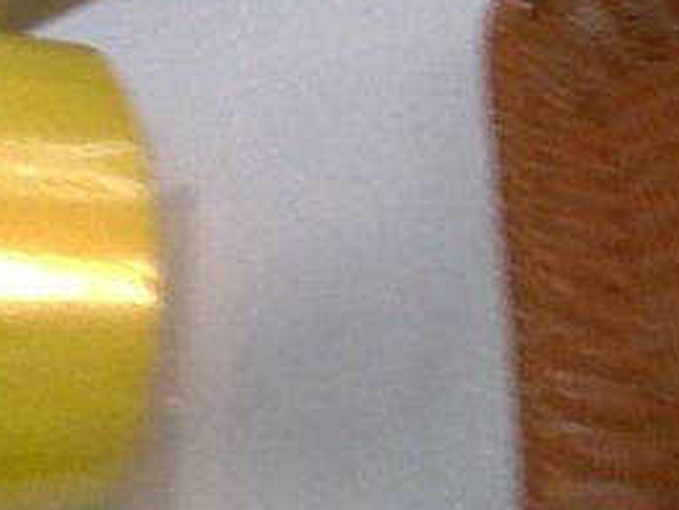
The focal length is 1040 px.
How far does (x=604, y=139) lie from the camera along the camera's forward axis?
502 millimetres

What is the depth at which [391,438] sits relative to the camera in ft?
1.732

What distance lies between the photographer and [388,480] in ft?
1.686

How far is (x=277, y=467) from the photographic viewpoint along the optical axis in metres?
0.564

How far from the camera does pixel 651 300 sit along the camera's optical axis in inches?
17.44

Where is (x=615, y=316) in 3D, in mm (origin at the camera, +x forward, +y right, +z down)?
(432, 115, 26)

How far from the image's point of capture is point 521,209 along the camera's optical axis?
43.1 cm

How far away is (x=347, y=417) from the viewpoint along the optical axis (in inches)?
21.82

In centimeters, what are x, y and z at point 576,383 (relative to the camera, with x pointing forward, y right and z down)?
(39.8, 9.1, 5.0)

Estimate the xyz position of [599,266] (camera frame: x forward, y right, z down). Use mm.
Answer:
(444, 111, 5)

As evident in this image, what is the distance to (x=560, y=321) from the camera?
0.410 meters

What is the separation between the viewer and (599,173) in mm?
484
